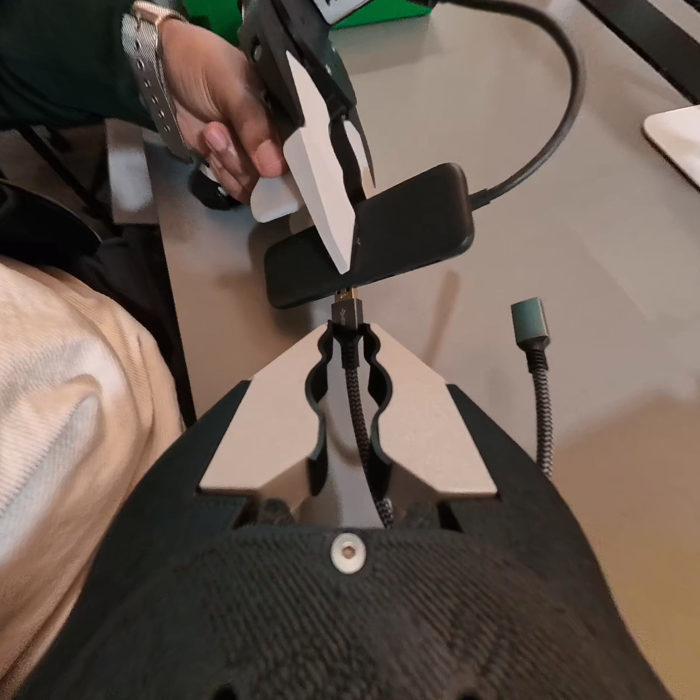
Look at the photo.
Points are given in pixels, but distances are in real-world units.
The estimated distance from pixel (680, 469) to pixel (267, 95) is 12.8 inches.
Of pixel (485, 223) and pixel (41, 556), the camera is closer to pixel (41, 556).
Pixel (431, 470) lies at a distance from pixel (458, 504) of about 0.3 inches.
